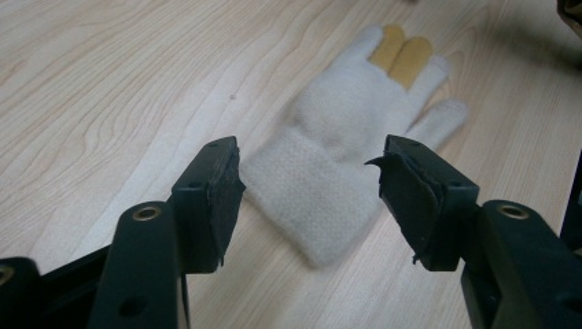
Does the camera see the glove at (330, 185) at a greater distance than the spot at pixel (434, 262)? Answer: yes
Report the depth value at the spot at pixel (556, 155). In cm, please. Answer: 22.9
depth from camera for the spot at pixel (238, 243)
In cm, please. Answer: 16.8
